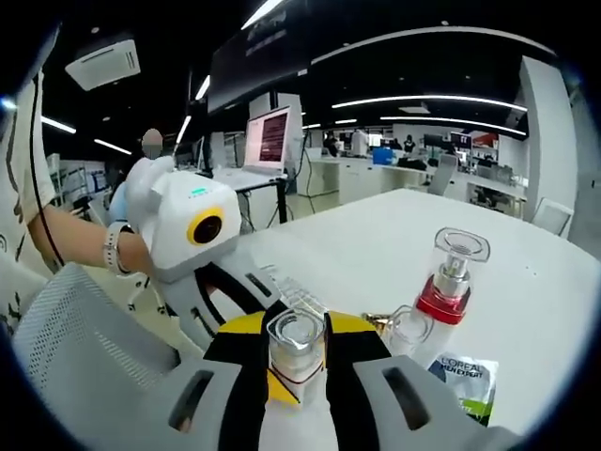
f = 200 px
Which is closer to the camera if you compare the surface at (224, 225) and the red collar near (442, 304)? The red collar near (442, 304)
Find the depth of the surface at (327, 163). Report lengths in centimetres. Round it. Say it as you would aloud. Three hundred sixty centimetres
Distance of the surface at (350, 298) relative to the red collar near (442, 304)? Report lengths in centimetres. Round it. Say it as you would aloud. Twenty-one centimetres
